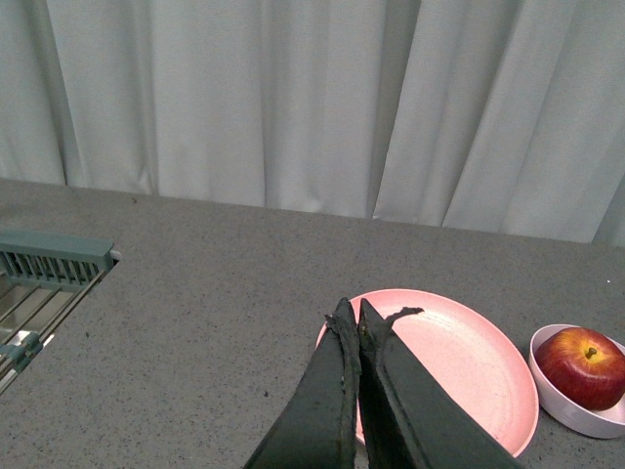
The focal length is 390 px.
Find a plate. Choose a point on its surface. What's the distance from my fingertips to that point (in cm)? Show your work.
Where the fingertips would meet: pixel (351, 311), depth ≈ 10.2 cm
Plate: pixel (476, 363), depth ≈ 43.9 cm
Ahead = object depth - fingertip depth = 43.9 - 10.2 = 33.7 cm
Right of the fingertips ≈ 17.6 cm
Down from the fingertips ≈ 12.1 cm
Total distance = sqrt(ahead^2 + right^2 + down^2) = sqrt(33.7^2 + 17.6^2 + 12.1^2) = 39.9 cm
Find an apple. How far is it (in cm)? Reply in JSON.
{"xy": [578, 359], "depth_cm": 37.8}
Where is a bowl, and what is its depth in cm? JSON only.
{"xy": [598, 424], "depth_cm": 35.9}
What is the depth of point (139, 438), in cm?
36.0
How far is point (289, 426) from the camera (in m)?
0.06
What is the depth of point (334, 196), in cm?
71.1
